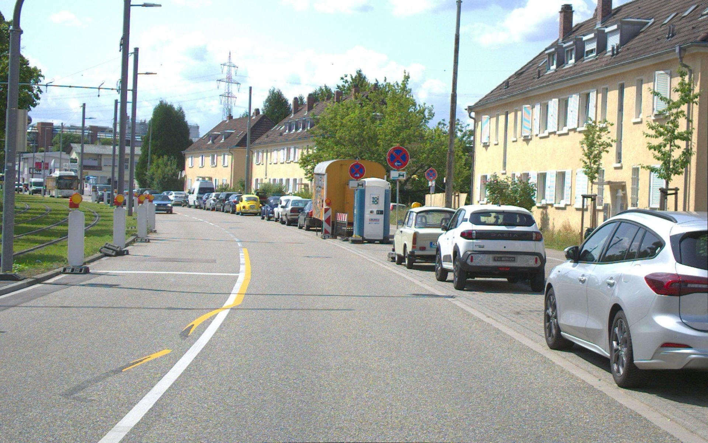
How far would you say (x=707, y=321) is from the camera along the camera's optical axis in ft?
31.2

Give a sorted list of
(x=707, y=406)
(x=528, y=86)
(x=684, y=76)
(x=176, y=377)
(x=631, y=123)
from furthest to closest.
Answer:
(x=528, y=86)
(x=631, y=123)
(x=684, y=76)
(x=176, y=377)
(x=707, y=406)

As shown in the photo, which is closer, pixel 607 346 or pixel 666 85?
pixel 607 346

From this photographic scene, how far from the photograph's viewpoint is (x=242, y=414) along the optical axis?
350 inches

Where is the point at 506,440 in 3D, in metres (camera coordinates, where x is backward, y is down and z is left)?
(-8.20, 1.44, -1.00)

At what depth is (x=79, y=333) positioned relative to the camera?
547 inches

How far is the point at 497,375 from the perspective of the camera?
36.8 feet

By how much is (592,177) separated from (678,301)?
38.4 metres

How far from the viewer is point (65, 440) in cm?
797

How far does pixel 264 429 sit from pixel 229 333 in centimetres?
611

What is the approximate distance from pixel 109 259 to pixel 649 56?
66.4 ft

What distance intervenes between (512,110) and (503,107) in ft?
6.28

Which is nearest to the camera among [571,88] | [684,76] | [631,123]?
[684,76]

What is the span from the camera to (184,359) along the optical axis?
11984 millimetres

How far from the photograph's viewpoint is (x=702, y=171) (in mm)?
37097

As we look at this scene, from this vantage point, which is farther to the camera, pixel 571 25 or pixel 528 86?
pixel 571 25

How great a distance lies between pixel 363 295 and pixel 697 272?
34.5 feet

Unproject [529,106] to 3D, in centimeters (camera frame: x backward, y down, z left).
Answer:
(-5750, -499, -810)

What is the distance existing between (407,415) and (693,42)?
30.3 meters

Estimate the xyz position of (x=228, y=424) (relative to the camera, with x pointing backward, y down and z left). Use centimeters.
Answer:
(-869, 142, 85)

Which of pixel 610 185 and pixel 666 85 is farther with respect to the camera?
pixel 610 185

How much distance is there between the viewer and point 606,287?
36.9 ft

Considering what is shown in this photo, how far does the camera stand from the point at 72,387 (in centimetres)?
1026
